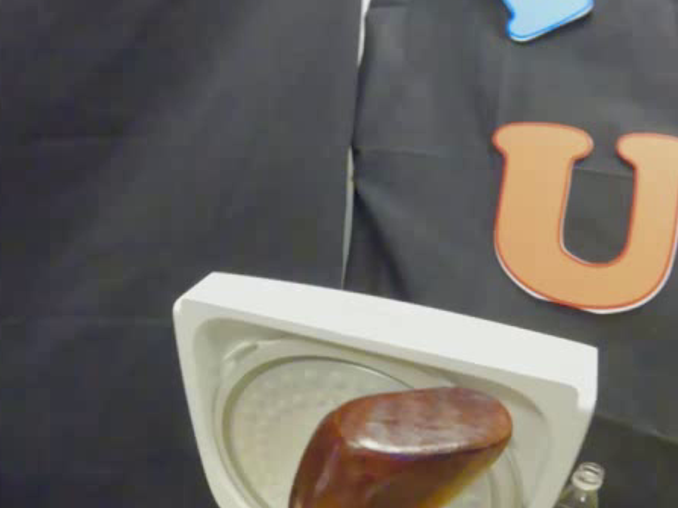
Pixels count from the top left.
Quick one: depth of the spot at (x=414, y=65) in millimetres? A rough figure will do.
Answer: 797
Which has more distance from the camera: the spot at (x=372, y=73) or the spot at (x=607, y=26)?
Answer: spot at (x=372, y=73)
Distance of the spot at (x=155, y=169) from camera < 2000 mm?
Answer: Yes.
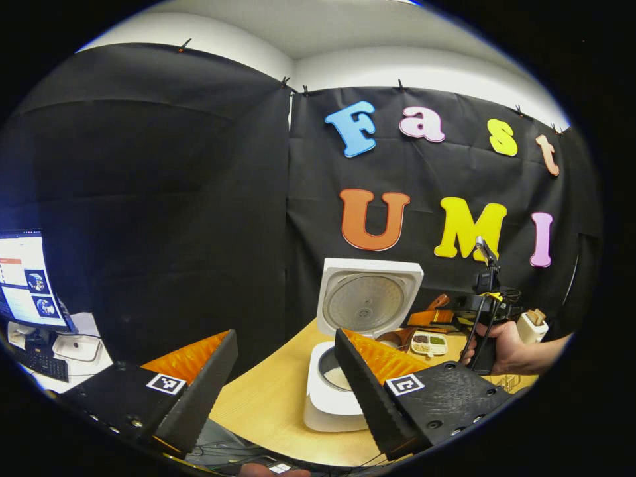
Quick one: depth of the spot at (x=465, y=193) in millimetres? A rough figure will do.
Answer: 716
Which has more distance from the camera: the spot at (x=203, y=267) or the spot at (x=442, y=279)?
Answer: spot at (x=442, y=279)
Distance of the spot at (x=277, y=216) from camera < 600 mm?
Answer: No.
